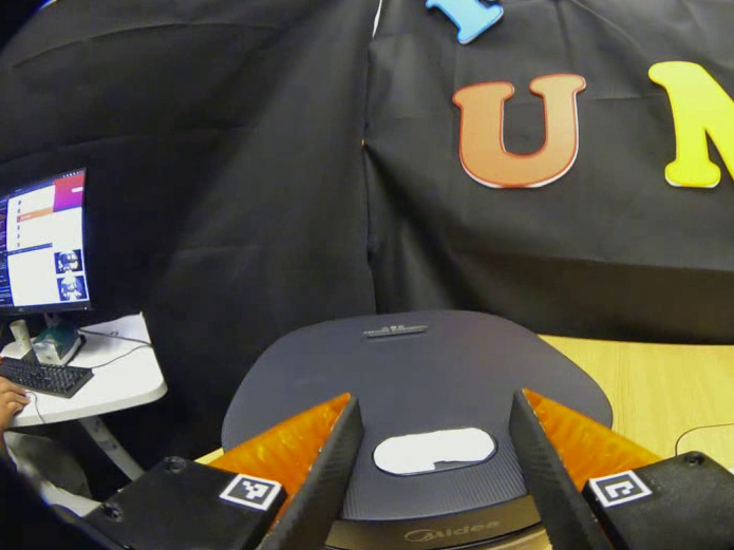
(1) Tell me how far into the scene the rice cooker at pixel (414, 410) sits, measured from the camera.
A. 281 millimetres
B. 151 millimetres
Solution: B. 151 millimetres
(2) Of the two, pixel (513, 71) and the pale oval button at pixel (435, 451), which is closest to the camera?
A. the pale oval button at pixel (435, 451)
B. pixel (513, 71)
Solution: A. the pale oval button at pixel (435, 451)
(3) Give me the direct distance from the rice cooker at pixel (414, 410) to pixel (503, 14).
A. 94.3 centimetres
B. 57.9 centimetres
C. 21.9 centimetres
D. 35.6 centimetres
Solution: A. 94.3 centimetres
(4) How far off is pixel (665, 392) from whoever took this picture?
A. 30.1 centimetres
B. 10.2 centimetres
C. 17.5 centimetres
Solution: A. 30.1 centimetres
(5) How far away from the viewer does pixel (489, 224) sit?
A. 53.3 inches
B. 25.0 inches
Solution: B. 25.0 inches
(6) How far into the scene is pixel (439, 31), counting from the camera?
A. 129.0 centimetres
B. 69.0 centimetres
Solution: B. 69.0 centimetres
